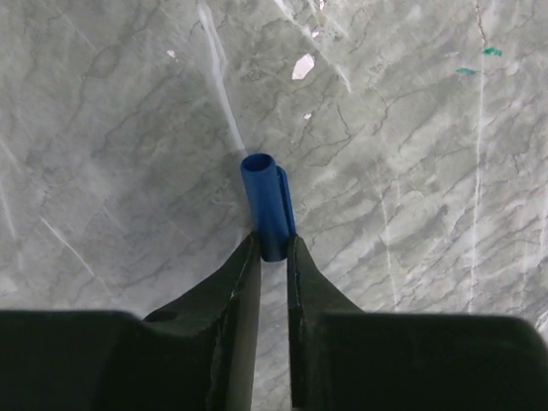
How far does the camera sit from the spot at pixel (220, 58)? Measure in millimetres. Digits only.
112
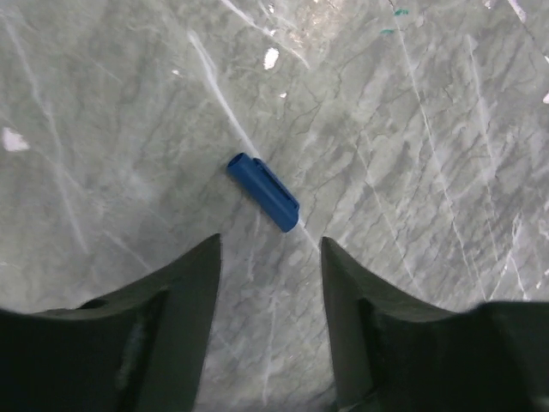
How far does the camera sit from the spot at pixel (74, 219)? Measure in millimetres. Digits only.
148
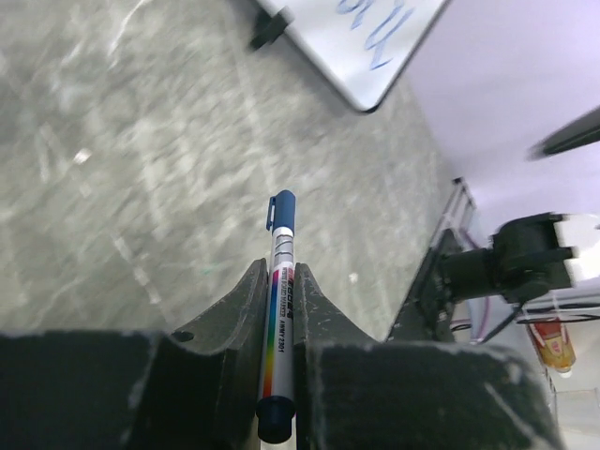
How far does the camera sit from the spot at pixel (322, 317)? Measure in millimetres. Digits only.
91
